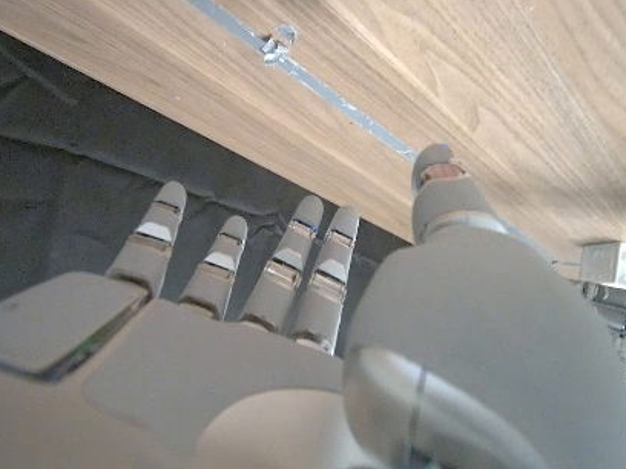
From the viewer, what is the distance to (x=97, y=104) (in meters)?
0.434

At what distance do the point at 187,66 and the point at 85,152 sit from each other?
0.201 m

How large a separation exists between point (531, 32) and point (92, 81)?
1.557ft

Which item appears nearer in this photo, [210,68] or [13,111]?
[210,68]

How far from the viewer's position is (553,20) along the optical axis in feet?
0.630

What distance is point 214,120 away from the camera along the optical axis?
446mm

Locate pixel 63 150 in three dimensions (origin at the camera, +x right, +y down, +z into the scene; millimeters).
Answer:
(-315, -97, 414)

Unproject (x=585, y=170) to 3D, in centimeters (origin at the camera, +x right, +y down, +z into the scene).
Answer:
(24.5, -5.3, 32.4)

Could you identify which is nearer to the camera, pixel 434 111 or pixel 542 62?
pixel 542 62

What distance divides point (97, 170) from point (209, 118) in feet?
0.529

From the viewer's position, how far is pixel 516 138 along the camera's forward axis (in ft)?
1.004

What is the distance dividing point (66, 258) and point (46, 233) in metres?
0.036

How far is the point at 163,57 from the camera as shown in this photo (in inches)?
13.06

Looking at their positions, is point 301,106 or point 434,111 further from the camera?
point 301,106

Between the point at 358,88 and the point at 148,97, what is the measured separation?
28.8cm

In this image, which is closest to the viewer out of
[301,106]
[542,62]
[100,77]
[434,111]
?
[542,62]

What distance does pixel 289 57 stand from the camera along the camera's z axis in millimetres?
282

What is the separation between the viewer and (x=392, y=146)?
38.2cm

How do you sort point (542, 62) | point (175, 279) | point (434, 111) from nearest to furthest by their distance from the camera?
point (542, 62) < point (434, 111) < point (175, 279)

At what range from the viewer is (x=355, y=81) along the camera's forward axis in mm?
290

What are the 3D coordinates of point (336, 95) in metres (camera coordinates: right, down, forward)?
(0.020, -0.116, 0.314)

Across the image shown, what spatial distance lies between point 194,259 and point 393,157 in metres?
0.318

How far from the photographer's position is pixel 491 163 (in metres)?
0.356
